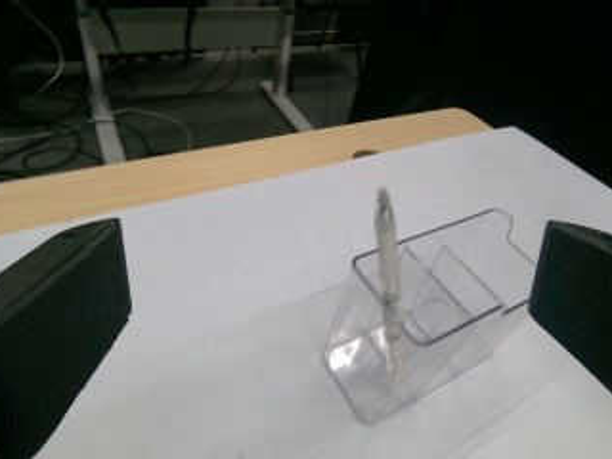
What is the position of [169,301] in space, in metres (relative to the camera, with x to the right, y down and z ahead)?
(-0.102, 0.054, 0.310)

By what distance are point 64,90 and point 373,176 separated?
173.1 centimetres

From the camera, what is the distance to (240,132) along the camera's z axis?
5.448 ft

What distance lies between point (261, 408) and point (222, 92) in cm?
180.4

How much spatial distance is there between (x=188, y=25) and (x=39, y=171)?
0.70 meters

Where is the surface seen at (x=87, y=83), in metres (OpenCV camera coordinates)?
(-0.948, -0.634, 1.778)

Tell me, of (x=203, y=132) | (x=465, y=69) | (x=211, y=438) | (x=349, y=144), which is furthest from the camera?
(x=203, y=132)

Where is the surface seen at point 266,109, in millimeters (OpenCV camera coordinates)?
(-172, -525, 1820)

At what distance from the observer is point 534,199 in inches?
18.80

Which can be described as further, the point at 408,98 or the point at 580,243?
the point at 408,98

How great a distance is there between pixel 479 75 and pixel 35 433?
137.5cm

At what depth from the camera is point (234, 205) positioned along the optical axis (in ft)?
1.30

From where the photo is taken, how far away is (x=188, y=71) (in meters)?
1.98

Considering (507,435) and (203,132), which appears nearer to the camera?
(507,435)

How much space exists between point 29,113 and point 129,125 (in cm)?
36.8

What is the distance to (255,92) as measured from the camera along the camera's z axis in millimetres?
1919

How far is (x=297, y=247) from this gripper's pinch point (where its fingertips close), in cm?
25.7

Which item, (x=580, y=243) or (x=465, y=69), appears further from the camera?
(x=465, y=69)

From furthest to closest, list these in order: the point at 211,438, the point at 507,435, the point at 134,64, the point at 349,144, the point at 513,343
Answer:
1. the point at 134,64
2. the point at 349,144
3. the point at 513,343
4. the point at 507,435
5. the point at 211,438

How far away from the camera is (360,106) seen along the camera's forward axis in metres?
1.52

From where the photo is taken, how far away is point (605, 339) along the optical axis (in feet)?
0.26

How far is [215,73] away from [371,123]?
161.8 centimetres

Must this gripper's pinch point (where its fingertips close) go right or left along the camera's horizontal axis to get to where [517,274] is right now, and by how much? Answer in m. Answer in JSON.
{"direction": "right", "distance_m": 0.133}

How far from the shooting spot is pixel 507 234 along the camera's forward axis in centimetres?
28.2

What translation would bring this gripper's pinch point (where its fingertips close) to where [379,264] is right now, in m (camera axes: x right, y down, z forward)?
(0.033, 0.018, 0.123)

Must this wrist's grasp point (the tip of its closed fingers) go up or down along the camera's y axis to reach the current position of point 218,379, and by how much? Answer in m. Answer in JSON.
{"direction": "down", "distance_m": 0.097}

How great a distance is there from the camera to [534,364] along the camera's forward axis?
1.044ft
